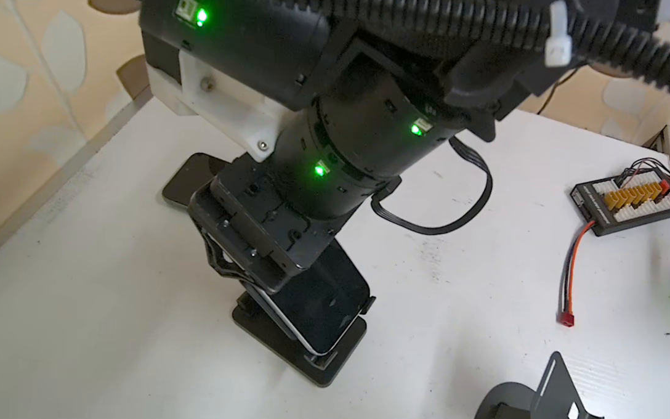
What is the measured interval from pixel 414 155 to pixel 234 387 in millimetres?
278

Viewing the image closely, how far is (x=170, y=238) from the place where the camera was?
1.529 ft

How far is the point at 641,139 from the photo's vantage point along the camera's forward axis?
0.597 m

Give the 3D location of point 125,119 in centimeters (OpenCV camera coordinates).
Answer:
(-25.9, -10.6, 59.5)

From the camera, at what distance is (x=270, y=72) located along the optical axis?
166mm

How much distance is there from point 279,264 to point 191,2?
5.26 inches

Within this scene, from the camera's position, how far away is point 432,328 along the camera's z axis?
0.395m

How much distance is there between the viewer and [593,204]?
0.456m

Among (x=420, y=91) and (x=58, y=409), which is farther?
(x=58, y=409)

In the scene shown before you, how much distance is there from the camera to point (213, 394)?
0.371 m

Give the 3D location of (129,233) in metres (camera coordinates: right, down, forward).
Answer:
(-0.205, 0.026, 0.472)

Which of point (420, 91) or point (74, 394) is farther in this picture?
point (74, 394)

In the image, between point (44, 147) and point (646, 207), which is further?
point (44, 147)

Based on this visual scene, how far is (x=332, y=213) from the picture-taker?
24.3 centimetres

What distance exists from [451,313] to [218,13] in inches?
13.17

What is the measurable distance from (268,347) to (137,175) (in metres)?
0.255

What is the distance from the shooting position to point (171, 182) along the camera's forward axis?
499 mm

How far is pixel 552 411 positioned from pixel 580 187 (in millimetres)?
304

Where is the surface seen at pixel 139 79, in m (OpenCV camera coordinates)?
(-0.252, -0.160, 0.621)

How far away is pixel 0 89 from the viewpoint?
47.1 centimetres

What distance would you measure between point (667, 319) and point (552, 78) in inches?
16.12

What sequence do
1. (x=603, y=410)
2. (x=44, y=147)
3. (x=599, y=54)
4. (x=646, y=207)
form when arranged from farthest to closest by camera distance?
(x=44, y=147) → (x=646, y=207) → (x=603, y=410) → (x=599, y=54)

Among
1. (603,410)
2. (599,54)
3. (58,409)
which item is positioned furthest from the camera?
(58,409)
